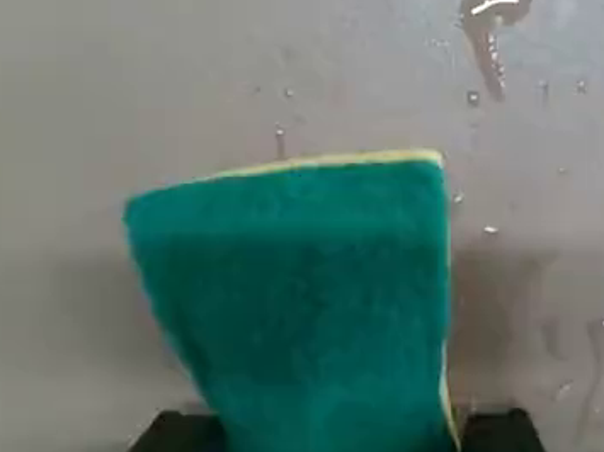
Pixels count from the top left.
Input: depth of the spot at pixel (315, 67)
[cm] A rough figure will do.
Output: Roughly 16cm
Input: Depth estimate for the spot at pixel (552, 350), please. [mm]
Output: Roughly 161mm
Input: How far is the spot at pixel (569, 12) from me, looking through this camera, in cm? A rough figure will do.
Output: Roughly 15cm
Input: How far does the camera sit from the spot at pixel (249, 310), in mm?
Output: Roughly 137mm
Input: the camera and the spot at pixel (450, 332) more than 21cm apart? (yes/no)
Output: No
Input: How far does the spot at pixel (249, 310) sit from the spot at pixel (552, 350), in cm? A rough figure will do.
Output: Roughly 8cm
